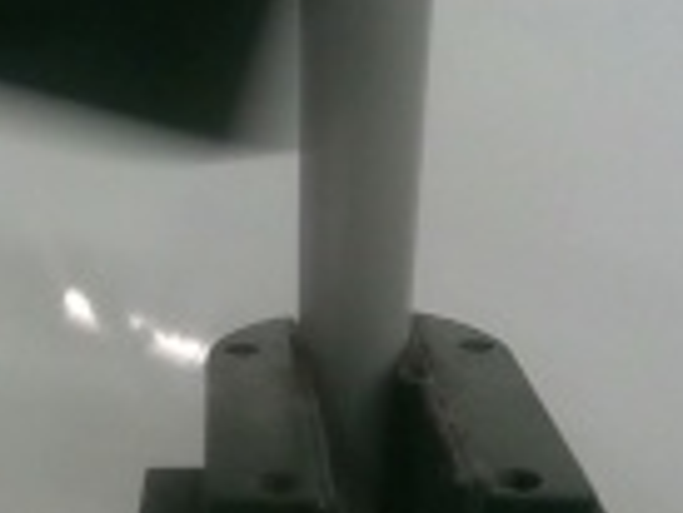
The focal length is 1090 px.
Query: Work out how far the point at column 670, row 22 is from the camera's viewpoint. (Unit: centimetres) Answer in JSON.
Result: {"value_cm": 23.5}
Query: How far into the scene is the point at column 157, row 405, counting from the camera? (Unit: centimetres) Answer in JSON.
Result: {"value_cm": 22.1}
Query: Measure the point at column 271, row 455 to the point at column 117, row 331, straight line. (Unit: centimetres) Answer in JSON.
Result: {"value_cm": 15.5}
Query: Given the point at column 271, row 455 and the point at column 67, row 376, return the one closer to the camera. Answer in JSON.
Result: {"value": "point at column 271, row 455"}
Query: How far off is the point at column 271, row 356 from the point at column 670, row 22? (Unit: centimetres) Answer in JSON.
Result: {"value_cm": 16.8}
Query: What's the distance to the point at column 461, row 221 from the camera position? (Unit: centimetres) Answer in JSON.
Result: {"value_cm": 22.6}
Query: How far off is the point at column 271, row 356 from whoever took this picture? (Unit: centimetres) Answer in JSON.
Result: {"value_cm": 9.6}
